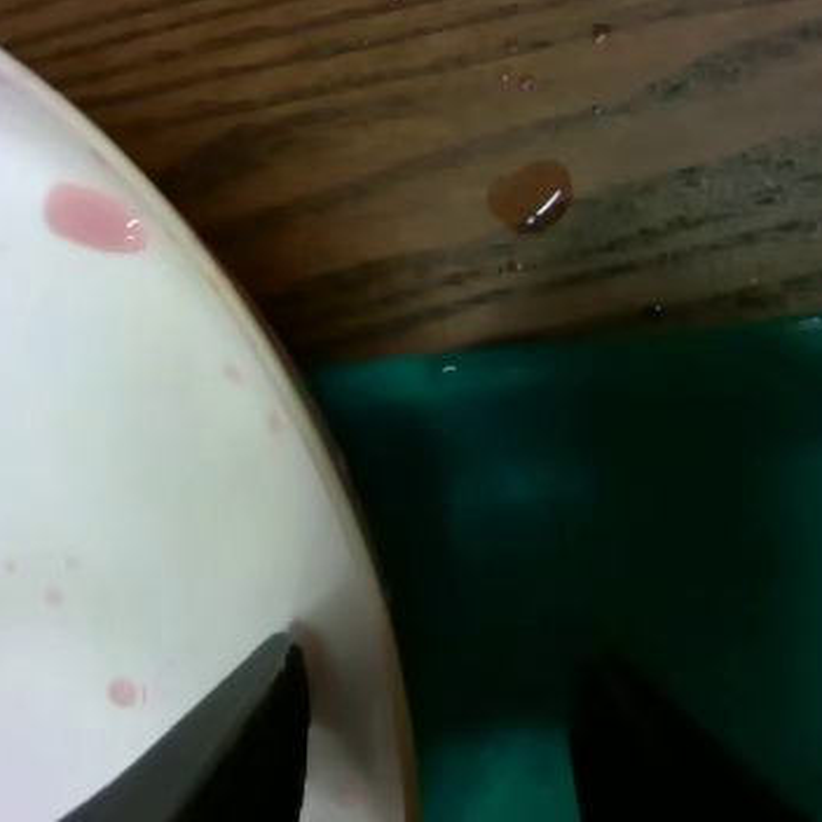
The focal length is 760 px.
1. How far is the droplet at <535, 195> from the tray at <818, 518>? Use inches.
2.1 in
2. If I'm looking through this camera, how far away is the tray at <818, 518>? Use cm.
9.1 cm
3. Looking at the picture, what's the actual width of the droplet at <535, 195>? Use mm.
11 mm
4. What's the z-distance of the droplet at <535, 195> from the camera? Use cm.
10.3 cm
